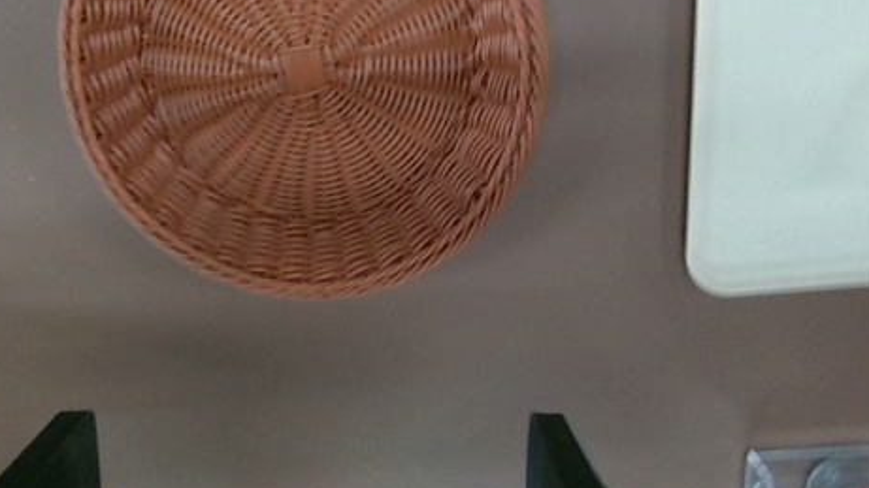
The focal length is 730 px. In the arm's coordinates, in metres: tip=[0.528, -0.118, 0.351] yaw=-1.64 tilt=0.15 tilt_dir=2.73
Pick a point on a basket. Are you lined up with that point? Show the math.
Basket: at (306, 38)
Going straight down, the gripper lands at: (377, 112)
Error right in the picture: about -0.046 m
Error up in the picture: about 0.049 m
Picture right, in the arm's axes = (cos(yaw), sin(yaw)) = (cos(-1.64), sin(-1.64)) = (-0.069, -0.998)
Picture up, in the arm's axes = (-sin(yaw), cos(yaw)) = (0.998, -0.069)
Move = error right * picture right + error up * picture up = -0.046 * (-0.069, -0.998) + 0.049 * (0.998, -0.069) = (0.052, 0.043) m
Target = tip + move = (0.528, -0.118) + (0.052, 0.043) = (0.580, -0.075) m
Length of the move = sqrt(0.052^2 + 0.043^2) = 0.067 m
Lined up (within 0.02 m)? 0.067 >= 0.02, so no
